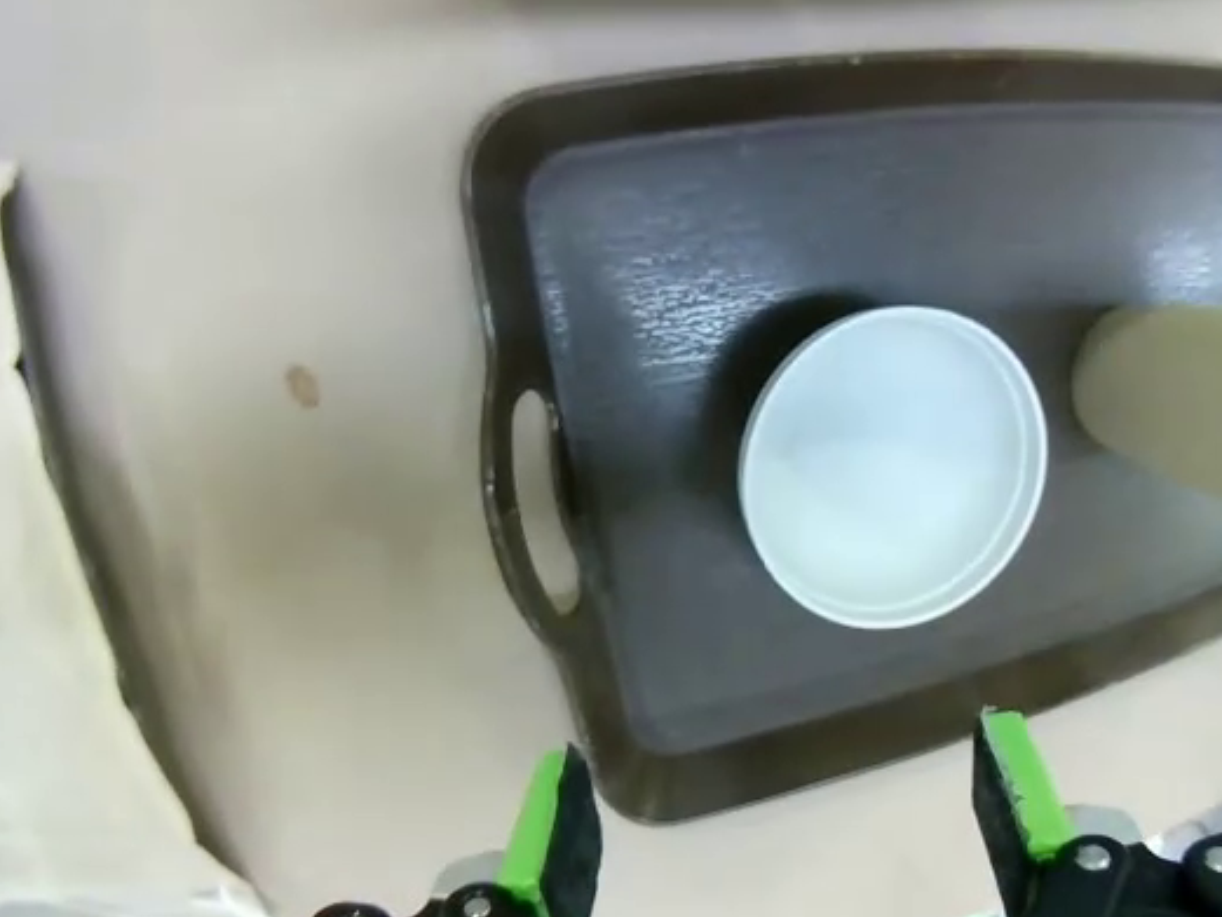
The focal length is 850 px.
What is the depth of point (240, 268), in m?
0.26
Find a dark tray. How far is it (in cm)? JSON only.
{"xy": [671, 223], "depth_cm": 30.9}
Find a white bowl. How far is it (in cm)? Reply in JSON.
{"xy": [892, 465], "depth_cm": 33.0}
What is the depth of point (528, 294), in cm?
29.9
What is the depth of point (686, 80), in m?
0.29
